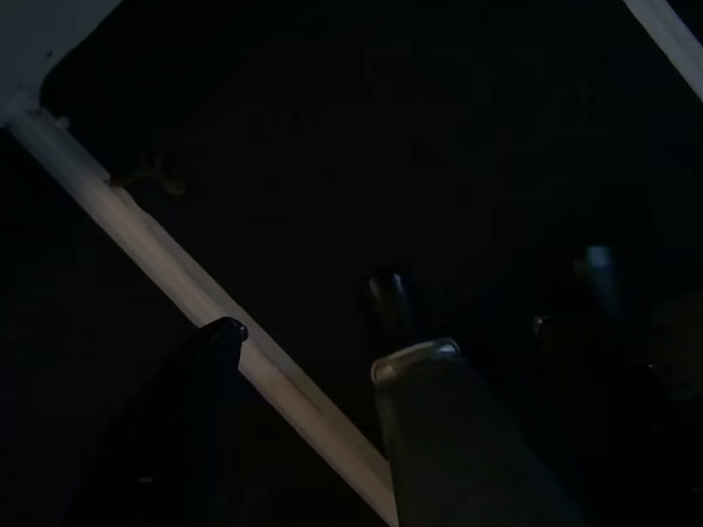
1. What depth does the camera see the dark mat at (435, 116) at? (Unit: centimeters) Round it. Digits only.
67
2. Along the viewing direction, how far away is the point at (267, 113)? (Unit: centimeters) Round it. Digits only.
67
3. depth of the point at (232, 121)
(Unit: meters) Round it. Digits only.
0.67
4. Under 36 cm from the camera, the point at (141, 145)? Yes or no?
No.
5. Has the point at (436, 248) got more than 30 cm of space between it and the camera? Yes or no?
Yes.
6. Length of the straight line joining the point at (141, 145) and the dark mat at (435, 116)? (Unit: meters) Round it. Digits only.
0.40
